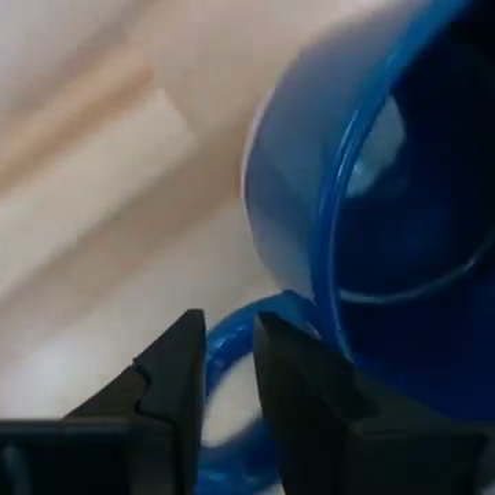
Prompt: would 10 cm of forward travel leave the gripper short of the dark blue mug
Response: no

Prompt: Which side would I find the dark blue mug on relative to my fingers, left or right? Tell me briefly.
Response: Relative to the end effector, the dark blue mug falls on the right.

